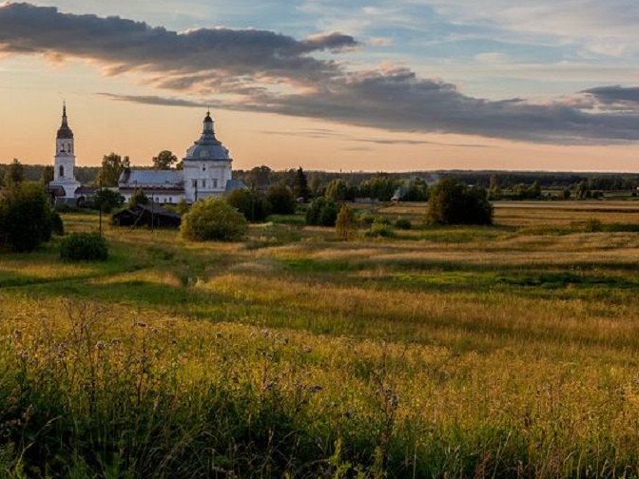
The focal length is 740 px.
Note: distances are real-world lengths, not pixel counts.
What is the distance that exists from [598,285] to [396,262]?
46.1ft

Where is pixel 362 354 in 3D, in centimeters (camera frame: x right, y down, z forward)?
(90, 239, 1544)

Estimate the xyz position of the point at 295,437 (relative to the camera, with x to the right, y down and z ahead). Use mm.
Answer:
(-209, 1715, 6379)

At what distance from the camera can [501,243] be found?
6748 centimetres

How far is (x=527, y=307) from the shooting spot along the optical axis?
30033 millimetres

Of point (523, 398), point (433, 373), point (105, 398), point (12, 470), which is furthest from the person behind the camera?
point (433, 373)

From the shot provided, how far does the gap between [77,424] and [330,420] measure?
2167mm

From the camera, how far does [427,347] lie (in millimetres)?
18304

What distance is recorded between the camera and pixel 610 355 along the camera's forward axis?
62.9ft

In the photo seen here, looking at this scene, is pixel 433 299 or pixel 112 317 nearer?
pixel 112 317

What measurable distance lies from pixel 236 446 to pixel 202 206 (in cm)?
7266

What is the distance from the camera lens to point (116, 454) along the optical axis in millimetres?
5559

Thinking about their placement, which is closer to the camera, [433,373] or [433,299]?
[433,373]

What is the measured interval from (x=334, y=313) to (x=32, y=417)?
21.4 metres

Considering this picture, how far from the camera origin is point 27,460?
585cm

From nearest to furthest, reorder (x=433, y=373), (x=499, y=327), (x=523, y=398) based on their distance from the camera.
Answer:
(x=523, y=398)
(x=433, y=373)
(x=499, y=327)

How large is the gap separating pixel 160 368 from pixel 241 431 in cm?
168

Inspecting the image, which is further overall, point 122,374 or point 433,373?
point 433,373

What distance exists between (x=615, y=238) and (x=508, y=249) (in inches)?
456

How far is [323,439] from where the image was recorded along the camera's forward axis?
20.8 ft

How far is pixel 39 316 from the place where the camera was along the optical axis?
1254 centimetres

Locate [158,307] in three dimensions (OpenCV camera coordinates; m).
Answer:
(-5.74, 2.44, 26.45)

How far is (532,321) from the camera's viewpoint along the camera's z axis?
26026 mm
